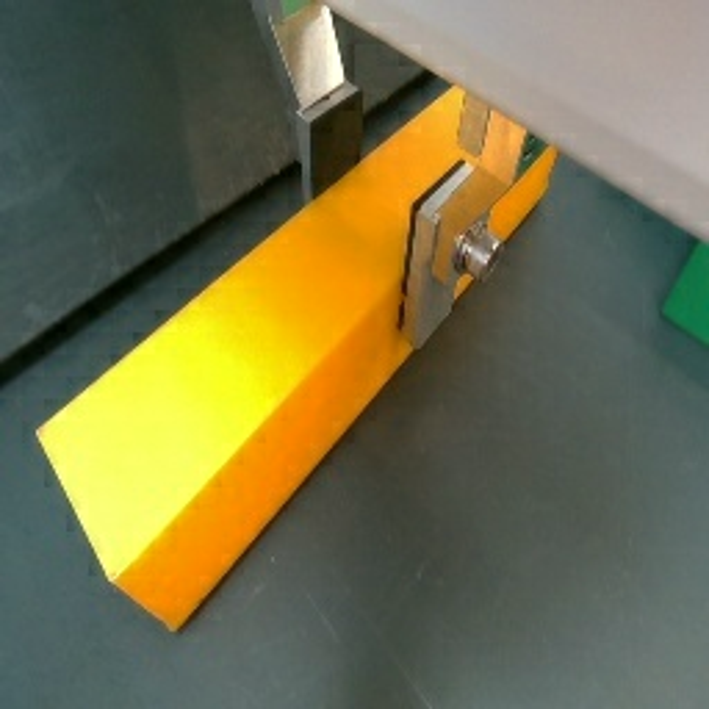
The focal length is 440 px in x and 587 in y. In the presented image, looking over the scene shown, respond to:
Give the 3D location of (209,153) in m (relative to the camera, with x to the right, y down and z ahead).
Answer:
(-0.061, -0.068, 0.192)

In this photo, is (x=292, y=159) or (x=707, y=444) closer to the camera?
(x=707, y=444)

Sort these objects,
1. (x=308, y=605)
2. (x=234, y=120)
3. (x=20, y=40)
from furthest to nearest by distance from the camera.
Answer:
(x=234, y=120), (x=20, y=40), (x=308, y=605)

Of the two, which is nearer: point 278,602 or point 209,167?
point 278,602

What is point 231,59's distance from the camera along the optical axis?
7.73 inches

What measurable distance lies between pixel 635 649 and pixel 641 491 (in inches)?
1.44

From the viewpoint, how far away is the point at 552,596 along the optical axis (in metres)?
0.118

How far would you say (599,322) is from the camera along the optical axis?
165 millimetres

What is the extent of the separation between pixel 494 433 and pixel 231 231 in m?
0.132

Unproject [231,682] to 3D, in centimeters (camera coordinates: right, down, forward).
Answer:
(-3.0, 6.3, 11.2)

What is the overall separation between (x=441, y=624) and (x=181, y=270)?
0.147 m

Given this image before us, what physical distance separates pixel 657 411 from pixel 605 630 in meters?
0.063

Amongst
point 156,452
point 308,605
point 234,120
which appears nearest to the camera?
point 156,452

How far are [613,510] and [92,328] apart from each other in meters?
0.193

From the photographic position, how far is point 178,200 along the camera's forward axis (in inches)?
7.30

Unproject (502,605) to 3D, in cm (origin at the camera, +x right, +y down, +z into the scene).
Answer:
(4.3, 5.1, 11.8)

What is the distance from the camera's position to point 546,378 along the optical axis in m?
0.154

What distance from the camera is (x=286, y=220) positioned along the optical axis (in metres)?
0.203

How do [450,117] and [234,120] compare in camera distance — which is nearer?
[450,117]

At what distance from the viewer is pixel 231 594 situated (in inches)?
4.82

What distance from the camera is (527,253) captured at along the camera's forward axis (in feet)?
0.608

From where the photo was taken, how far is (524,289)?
0.574ft

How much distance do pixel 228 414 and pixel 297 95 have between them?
71 millimetres
